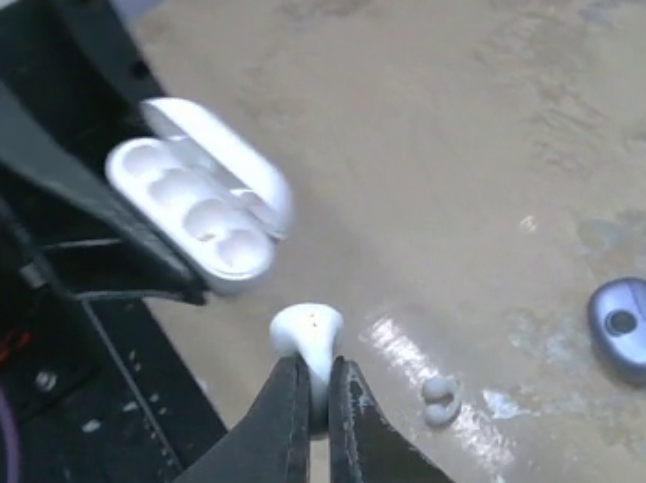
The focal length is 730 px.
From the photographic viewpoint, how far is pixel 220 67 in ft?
2.189

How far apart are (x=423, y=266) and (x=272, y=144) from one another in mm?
177

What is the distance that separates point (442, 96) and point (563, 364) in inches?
9.62

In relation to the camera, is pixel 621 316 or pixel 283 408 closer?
pixel 283 408

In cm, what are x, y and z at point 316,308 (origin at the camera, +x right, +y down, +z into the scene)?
(-0.1, 1.4, 15.0)

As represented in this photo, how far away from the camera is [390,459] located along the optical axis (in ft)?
0.292

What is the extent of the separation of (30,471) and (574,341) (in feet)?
1.176

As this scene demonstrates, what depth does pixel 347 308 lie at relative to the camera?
1.601 feet

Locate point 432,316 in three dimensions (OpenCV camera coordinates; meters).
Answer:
(0.071, 0.049, 0.469)

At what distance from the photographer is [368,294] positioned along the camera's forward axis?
490 mm

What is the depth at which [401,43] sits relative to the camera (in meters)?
0.626

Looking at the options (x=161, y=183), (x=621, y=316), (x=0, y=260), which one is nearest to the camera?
(x=161, y=183)

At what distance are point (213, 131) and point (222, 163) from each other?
0.51 inches

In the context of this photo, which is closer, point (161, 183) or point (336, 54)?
point (161, 183)

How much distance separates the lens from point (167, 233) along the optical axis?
0.233m

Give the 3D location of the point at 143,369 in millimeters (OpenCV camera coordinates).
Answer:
(-125, 89, 499)

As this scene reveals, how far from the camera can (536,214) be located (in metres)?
0.493

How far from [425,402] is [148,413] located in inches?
7.22

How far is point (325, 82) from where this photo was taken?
0.621 metres

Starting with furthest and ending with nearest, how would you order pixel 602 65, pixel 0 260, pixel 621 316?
pixel 602 65 > pixel 0 260 > pixel 621 316

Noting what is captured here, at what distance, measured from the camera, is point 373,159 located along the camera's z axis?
1.829 feet

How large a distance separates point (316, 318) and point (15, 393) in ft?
1.395

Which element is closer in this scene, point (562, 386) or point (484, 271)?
point (562, 386)
